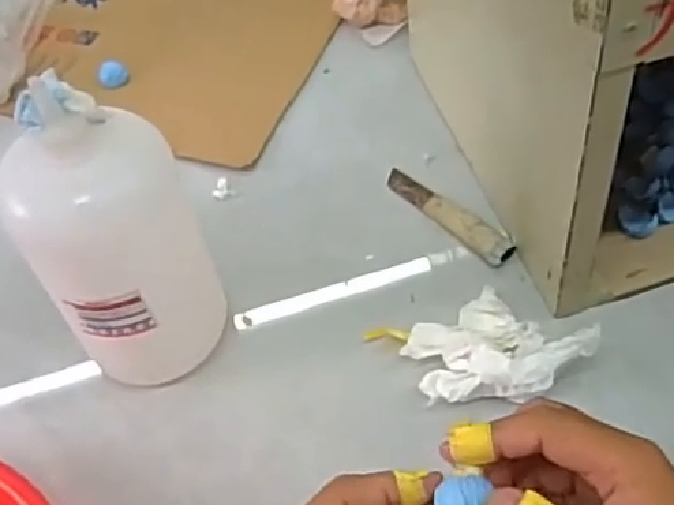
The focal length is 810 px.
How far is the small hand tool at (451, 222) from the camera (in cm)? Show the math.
Edges: (390, 170), (508, 258)
Actual size across the view: about 10.9 cm
Apparent size = sqrt((508 - 390)^2 + (258 - 170)^2) = 147 px
Distance from the camera = focal length * actual size / apparent size = 810 * 10.9 / 147 = 60.1 cm
